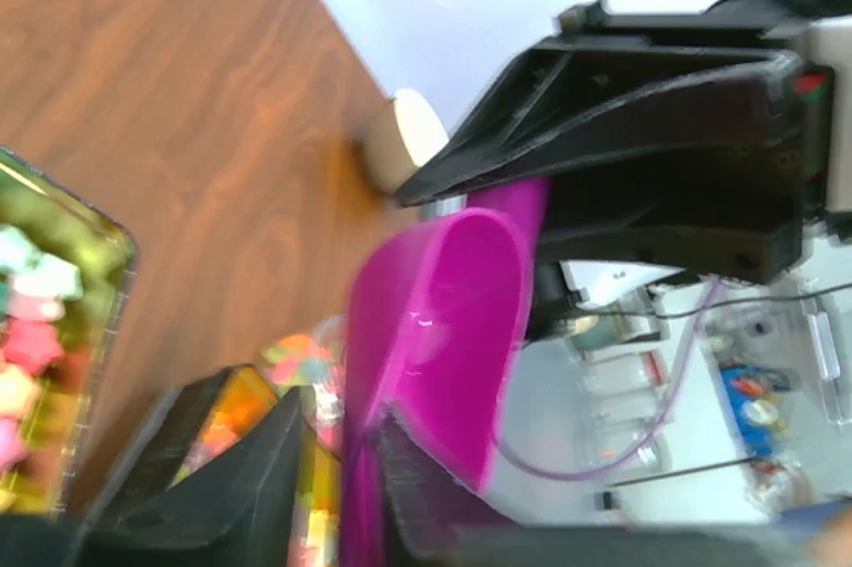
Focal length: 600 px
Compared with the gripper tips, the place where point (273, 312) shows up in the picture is higher.
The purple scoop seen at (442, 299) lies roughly 2.3 in from the fingertips.
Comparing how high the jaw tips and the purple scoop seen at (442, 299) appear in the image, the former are lower.
